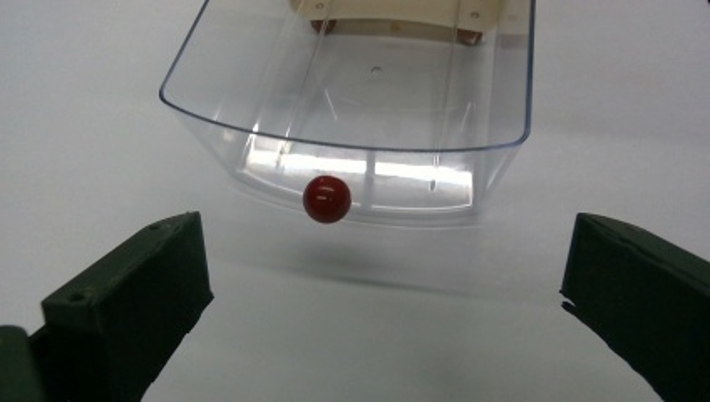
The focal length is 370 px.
Can you estimate how far the surface at (262, 103) is from the surface at (82, 208)?
A) 455 millimeters
B) 51 millimeters
C) 106 millimeters
D) 220 millimeters
Answer: C
Can you estimate how far the surface at (335, 268) is from the surface at (307, 148)?
A) 69 millimeters
B) 49 millimeters
Answer: A
Can you estimate how far the surface at (543, 280) is from the surface at (444, 103)?
A) 48 millimeters
B) 105 millimeters
C) 22 millimeters
Answer: B
Which is more close to camera, the surface at (444, 103) or the surface at (335, 268)?
A) the surface at (444, 103)
B) the surface at (335, 268)
Answer: B
I'd like the distance from the camera to the surface at (519, 260).
A) 351 millimeters
B) 227 millimeters
C) 96 millimeters
D) 147 millimeters
Answer: D
What is the depth value of the surface at (307, 148)?
A) 189 millimeters
B) 112 millimeters
C) 319 millimeters
Answer: A
How far away from the viewer does the surface at (262, 103) sit?
A) 896 millimeters
B) 211 millimeters
C) 434 millimeters
Answer: B
What's the distance to the surface at (82, 208) from the camera position?
A) 180 millimeters
B) 109 millimeters
C) 66 millimeters
Answer: A
